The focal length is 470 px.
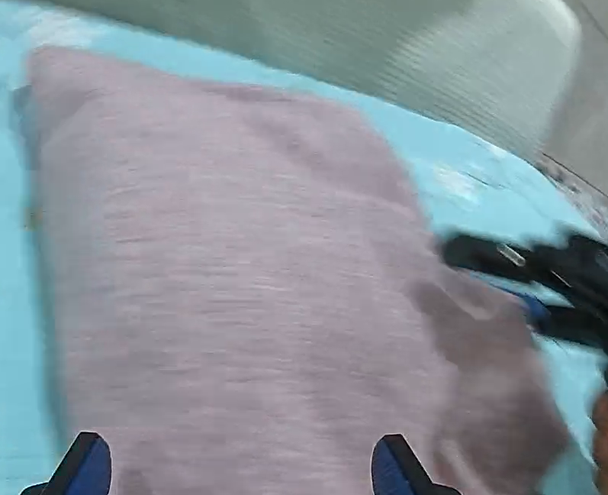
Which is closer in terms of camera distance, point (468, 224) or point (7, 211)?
point (7, 211)

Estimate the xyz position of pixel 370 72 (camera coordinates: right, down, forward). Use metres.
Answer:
(0.083, -0.209, 0.535)

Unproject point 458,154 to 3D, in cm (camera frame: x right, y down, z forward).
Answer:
(19.7, -12.1, 57.2)

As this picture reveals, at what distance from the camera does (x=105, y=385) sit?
124mm

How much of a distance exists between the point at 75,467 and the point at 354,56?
0.519 metres

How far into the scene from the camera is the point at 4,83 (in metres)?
0.259

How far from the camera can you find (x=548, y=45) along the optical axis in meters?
0.650

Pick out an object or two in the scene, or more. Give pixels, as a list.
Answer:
- mauve knit garment (251,324)

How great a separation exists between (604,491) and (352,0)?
0.486m

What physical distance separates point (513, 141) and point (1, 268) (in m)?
0.783

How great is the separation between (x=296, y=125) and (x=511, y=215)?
0.367m

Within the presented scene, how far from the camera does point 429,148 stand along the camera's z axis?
0.532 meters

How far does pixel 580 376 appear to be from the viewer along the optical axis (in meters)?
0.346

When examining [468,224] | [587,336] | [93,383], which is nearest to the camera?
[93,383]

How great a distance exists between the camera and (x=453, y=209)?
44.2 cm

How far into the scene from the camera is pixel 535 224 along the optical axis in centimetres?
54.8

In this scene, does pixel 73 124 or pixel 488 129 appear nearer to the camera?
pixel 73 124

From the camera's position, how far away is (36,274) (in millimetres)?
188
